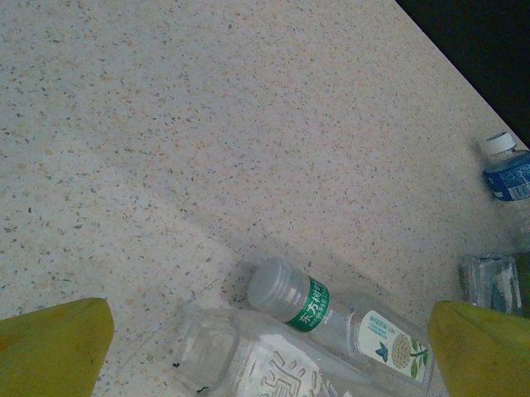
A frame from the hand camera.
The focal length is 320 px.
L/R of the green-labelled bottle at column 330, row 313 w.r.t. gripper	right
TCP to the green-labelled bottle at column 330, row 313 along tool axis	0.102 m
